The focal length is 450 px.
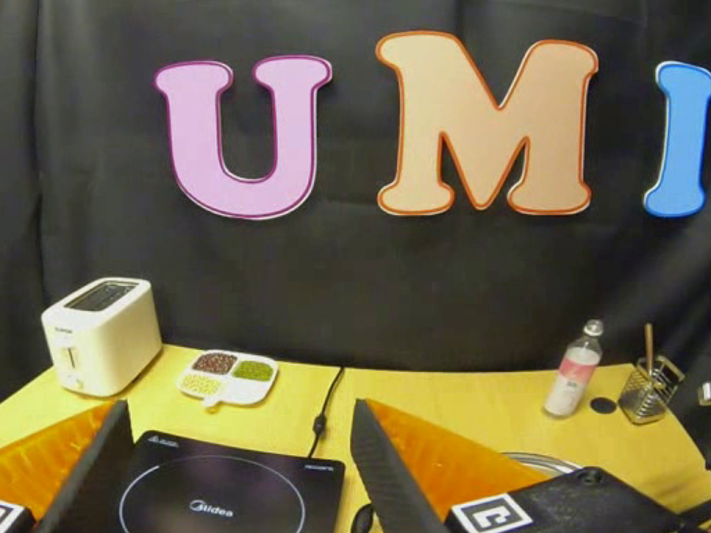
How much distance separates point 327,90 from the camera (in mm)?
593

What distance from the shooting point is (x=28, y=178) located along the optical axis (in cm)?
65.2

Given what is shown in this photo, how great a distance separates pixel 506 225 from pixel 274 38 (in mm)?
475

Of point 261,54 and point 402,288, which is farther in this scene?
point 402,288

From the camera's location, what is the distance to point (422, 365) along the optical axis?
0.762m

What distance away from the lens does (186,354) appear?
2.392 feet

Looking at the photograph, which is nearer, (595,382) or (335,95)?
(335,95)

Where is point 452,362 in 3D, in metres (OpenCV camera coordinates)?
(0.176, 0.193, 0.759)

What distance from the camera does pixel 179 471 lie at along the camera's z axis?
42.7 centimetres

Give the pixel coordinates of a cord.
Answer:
(321,418)

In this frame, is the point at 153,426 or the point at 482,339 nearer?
the point at 153,426

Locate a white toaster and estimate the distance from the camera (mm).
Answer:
(100, 354), 541 mm

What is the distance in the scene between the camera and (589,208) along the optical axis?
64.2 centimetres

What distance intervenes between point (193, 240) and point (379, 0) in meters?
0.524

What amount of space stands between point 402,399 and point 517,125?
496 mm

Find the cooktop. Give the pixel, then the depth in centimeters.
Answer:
[208,517], 37.0 centimeters

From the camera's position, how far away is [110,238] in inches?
27.34

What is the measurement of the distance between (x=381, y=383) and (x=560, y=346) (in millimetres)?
331

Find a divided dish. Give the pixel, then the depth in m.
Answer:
[228, 376], 0.661 m

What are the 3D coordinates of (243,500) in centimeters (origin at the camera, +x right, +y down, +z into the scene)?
(-9.8, 28.6, 40.2)

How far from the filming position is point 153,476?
409 mm
